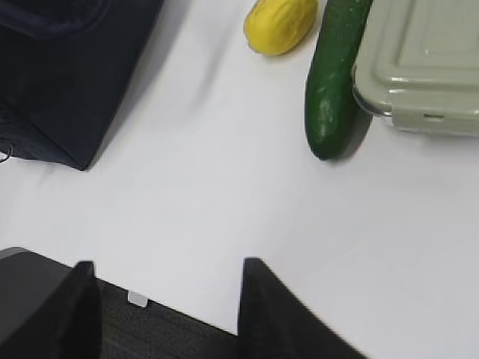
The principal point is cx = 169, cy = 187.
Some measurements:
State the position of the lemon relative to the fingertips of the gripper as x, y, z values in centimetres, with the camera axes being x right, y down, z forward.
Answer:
(8.8, -15.8, 27.6)
